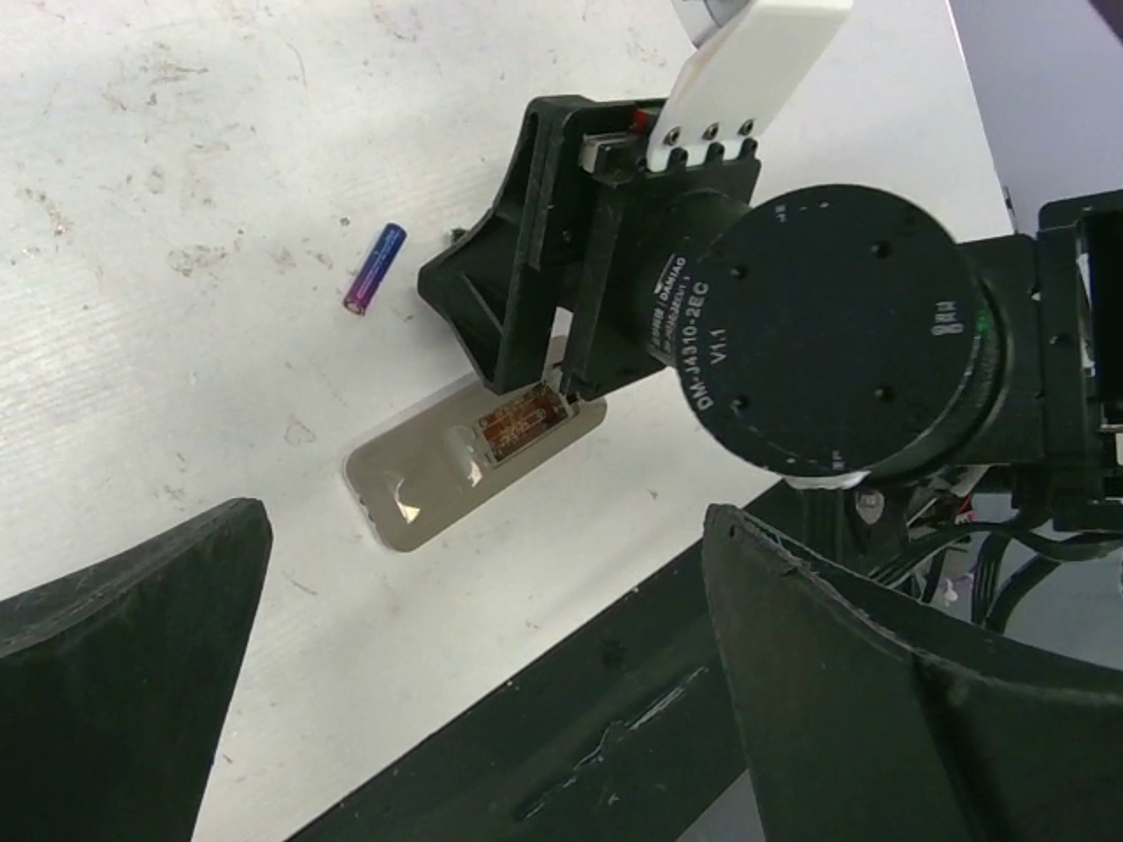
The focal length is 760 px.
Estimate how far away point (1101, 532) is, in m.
0.179
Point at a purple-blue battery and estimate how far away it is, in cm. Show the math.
Location: (392, 237)
Edges: (351, 311), (399, 227)
Apparent span = √((399 − 351)² + (311 − 227)²) = 97 px
True span ≈ 4.4 cm
Distance from the camera = focal length × true span / apparent span = 760 × 4.4 / 97 = 34.5 cm
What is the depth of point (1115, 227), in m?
0.171
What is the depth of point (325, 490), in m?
0.320
